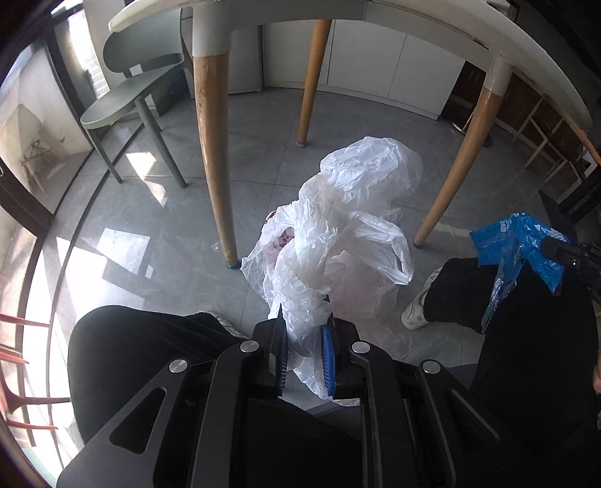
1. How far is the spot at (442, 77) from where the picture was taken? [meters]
0.891 m
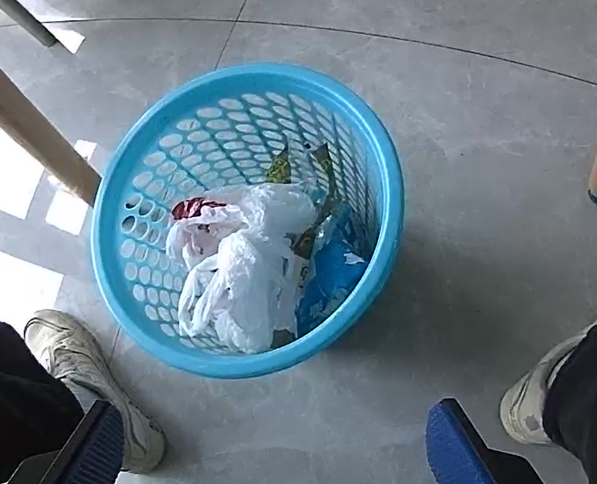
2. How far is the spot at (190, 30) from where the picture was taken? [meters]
0.790 m
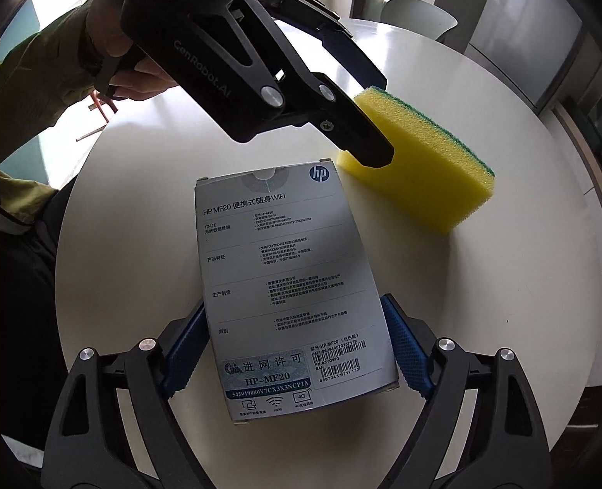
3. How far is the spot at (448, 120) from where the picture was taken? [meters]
0.221 m
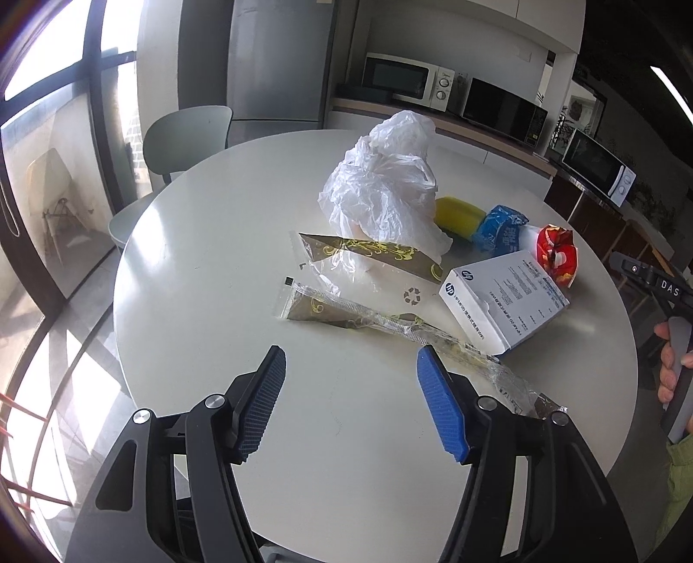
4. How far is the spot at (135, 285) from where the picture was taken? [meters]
0.176 m
